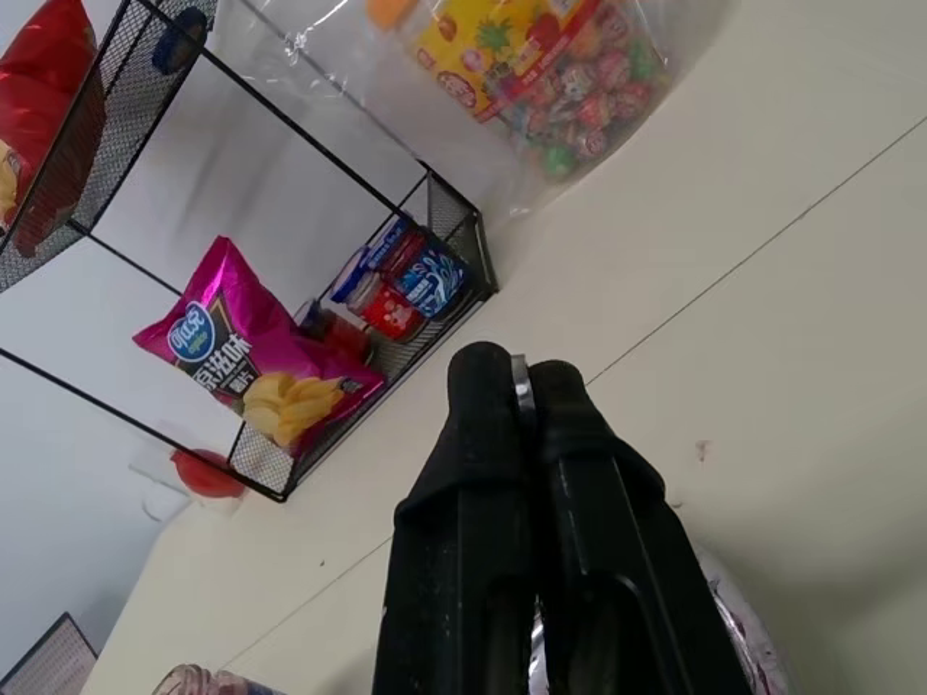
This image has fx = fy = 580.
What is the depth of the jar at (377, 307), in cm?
51.2
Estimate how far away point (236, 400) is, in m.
0.50
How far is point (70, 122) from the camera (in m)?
0.42
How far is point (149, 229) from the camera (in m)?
0.62
